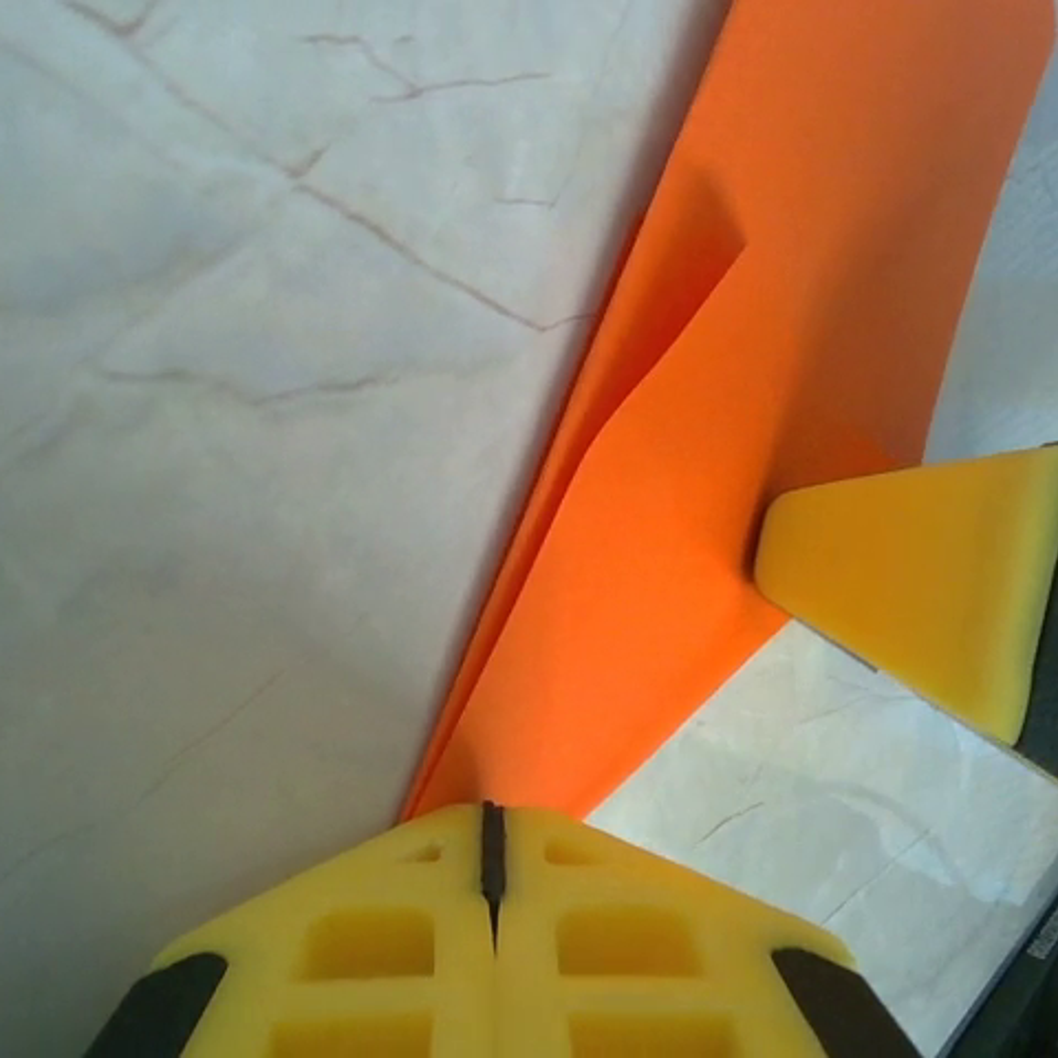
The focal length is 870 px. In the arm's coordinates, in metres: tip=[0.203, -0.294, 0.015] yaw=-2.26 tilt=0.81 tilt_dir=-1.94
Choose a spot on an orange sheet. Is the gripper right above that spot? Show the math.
Orange sheet: pixel (785, 309)
Going straight down, the gripper lands at: (469, 845)
Gap right in the image ≈ 0.057 m
Gap up in the image ≈ 0.058 m
Image right, in the arm's axes = (cos(yaw), sin(yaw)) = (cos(-2.26), sin(-2.26)) = (-0.636, -0.772)
Image up, in the arm's axes = (-sin(yaw), cos(yaw)) = (0.772, -0.636)
Move = gap right × image right + gap up × image up = 0.057 × (-0.636, -0.772) + 0.058 × (0.772, -0.636) = (0.009, -0.081) m
New position = tip + move = (0.203, -0.294) + (0.009, -0.081) = (0.212, -0.375) m
Length of the move = √(0.009² + (-0.081)²) = 0.081 m
Lined up (within 0.02 m)? 0.081 ≥ 0.02, so no
